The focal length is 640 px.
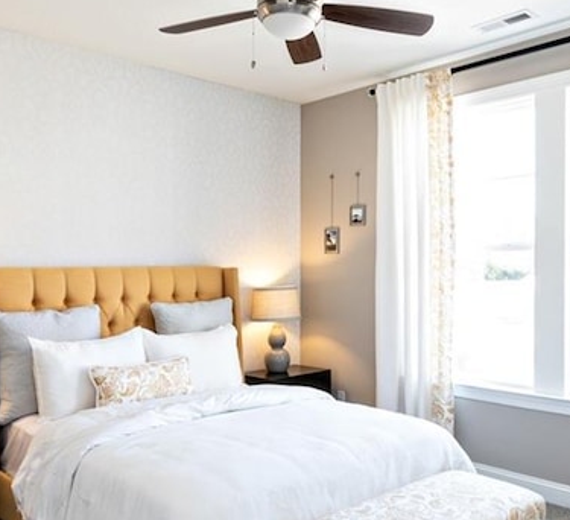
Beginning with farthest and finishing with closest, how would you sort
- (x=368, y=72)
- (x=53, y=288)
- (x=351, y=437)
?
1. (x=368, y=72)
2. (x=53, y=288)
3. (x=351, y=437)

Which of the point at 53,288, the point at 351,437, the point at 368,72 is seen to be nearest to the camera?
the point at 351,437

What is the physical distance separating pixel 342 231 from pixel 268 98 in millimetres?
1211

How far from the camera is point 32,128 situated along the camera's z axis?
13.2 feet

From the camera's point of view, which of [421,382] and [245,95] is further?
[245,95]

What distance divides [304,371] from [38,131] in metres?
2.42

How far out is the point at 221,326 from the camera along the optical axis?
4376 mm

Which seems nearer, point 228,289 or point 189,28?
point 189,28

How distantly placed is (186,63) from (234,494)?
3109 millimetres

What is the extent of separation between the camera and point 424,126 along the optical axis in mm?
4319

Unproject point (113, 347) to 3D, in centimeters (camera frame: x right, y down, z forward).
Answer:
(-95, 49, 360)

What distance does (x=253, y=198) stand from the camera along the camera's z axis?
509 centimetres

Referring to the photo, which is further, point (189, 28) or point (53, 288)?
point (53, 288)

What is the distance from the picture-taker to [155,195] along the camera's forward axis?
14.9 ft

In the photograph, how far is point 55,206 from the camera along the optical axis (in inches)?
161

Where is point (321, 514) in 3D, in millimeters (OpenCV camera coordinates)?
(139, 980, 2361)

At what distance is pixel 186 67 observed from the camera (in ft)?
14.9

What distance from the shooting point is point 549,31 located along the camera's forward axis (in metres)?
3.77

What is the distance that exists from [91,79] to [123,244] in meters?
1.03

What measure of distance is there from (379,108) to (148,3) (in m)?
1.78

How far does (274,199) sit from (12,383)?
251cm

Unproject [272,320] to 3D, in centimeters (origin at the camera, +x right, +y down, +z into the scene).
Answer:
(-9, 46, 485)

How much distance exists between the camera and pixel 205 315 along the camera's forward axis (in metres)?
4.35
